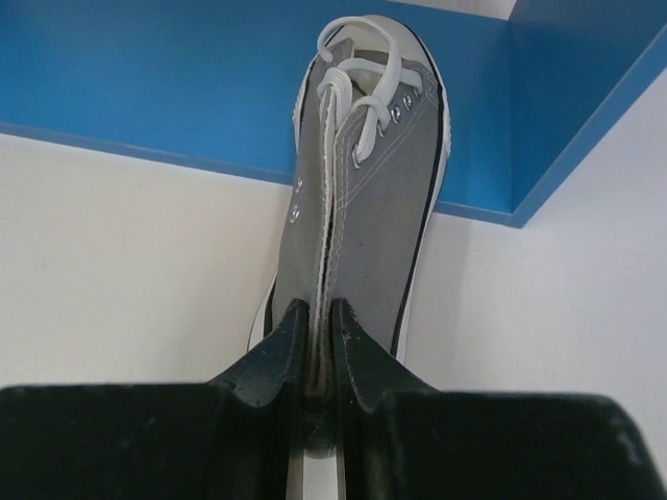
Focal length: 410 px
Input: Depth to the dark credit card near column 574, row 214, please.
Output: There isn't a dark credit card in this view.
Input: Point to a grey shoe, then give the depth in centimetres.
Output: column 365, row 208, 15.2 cm
